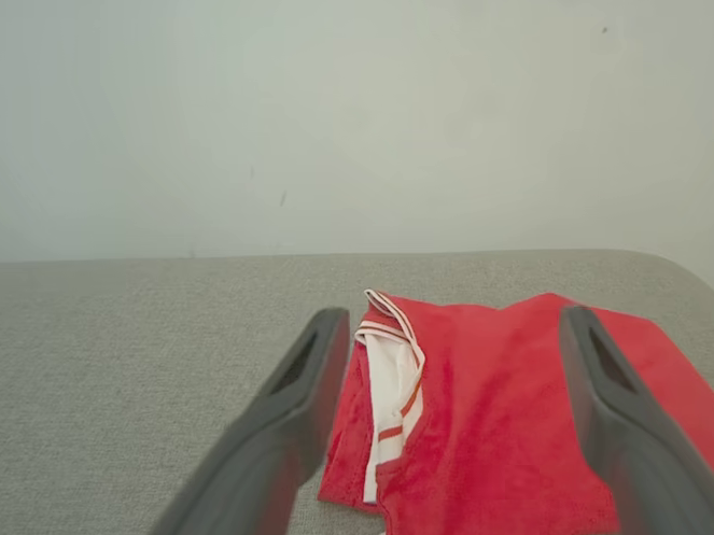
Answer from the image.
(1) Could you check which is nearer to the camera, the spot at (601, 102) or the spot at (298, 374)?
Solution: The spot at (298, 374)
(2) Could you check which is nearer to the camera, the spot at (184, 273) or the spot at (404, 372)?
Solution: The spot at (404, 372)
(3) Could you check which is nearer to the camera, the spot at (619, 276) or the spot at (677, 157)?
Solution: The spot at (619, 276)
